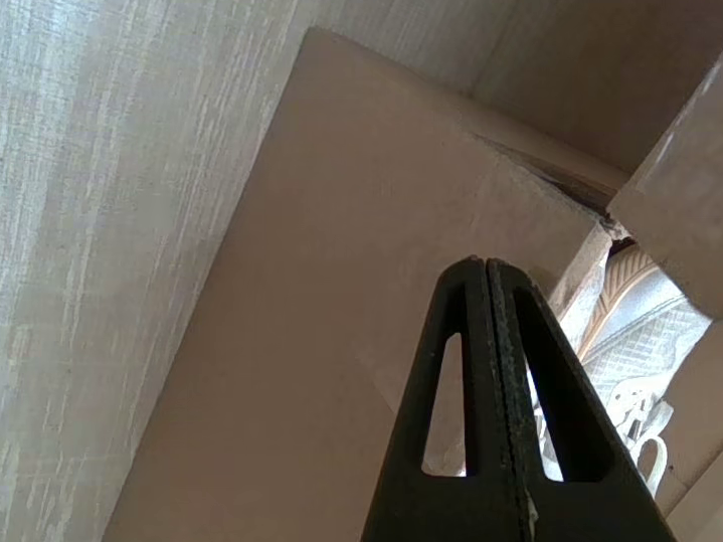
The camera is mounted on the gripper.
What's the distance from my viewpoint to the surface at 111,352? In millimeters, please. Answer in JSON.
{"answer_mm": 247}

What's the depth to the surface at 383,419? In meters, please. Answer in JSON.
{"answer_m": 0.169}

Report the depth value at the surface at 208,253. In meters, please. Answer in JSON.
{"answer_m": 0.246}

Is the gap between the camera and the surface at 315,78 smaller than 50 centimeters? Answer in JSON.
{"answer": true}

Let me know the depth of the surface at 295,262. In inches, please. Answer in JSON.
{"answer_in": 8.2}

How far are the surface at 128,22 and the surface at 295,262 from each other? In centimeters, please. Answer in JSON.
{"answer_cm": 8.3}

